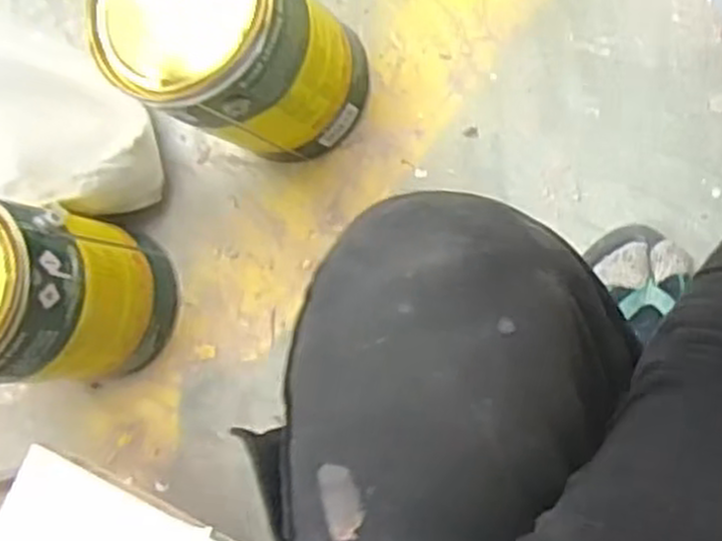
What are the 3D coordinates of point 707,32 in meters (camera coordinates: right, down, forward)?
(0.328, -0.227, 0.698)

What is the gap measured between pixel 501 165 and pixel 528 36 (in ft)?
0.431

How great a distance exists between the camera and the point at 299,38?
2.266ft

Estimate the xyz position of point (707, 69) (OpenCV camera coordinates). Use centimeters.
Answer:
(32.6, -19.0, 69.5)

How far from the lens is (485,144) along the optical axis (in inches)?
30.29

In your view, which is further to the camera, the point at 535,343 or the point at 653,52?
the point at 653,52

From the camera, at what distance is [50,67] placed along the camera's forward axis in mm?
780

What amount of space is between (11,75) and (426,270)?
0.593 metres

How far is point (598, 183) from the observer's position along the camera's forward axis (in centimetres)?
72.7

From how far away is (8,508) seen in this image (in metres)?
0.711

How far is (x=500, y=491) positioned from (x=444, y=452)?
0.025 metres

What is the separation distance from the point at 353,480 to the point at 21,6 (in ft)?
2.831

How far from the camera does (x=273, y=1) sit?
0.648 metres

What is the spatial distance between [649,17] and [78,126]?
0.549 m

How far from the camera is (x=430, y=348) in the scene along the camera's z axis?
0.886 ft

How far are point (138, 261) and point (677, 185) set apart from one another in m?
0.521

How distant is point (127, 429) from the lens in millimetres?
889

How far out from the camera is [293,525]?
0.321 metres

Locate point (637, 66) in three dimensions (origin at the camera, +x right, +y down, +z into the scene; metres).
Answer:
(0.264, -0.195, 0.717)

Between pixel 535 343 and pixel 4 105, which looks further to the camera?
pixel 4 105
